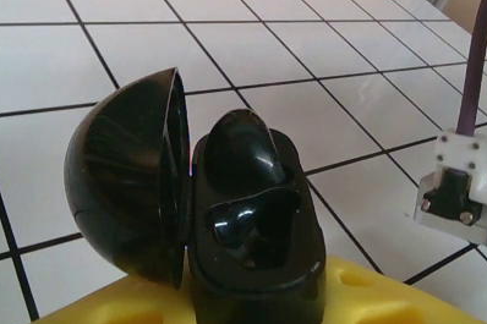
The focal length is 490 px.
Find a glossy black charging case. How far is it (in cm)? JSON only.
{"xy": [234, 209], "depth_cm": 7.5}
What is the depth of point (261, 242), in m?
0.075
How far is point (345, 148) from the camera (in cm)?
40.3
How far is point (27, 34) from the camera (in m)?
0.373
